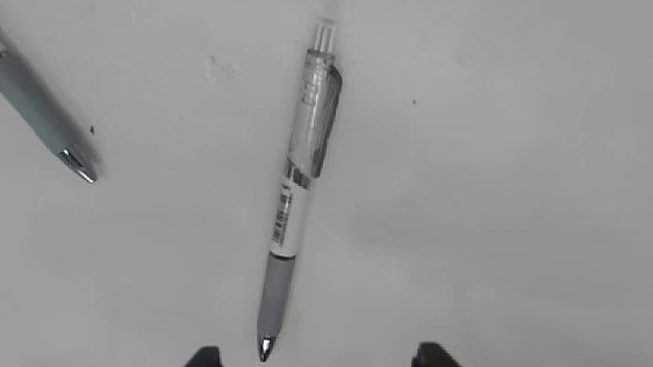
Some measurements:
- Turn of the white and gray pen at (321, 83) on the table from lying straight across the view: 77 degrees
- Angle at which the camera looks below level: 73 degrees
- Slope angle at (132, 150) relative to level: 0 degrees
